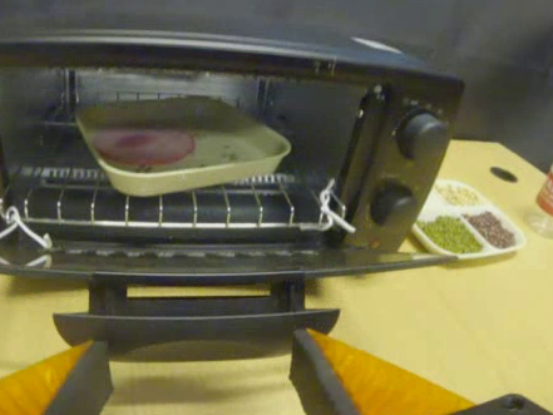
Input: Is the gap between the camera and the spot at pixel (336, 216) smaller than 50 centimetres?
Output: Yes
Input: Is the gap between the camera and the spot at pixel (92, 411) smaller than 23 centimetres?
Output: Yes
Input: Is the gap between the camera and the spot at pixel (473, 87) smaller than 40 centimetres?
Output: No
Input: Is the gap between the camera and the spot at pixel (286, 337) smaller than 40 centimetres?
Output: Yes
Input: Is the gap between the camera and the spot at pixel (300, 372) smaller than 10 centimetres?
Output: No
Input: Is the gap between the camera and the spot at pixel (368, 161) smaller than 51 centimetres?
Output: Yes
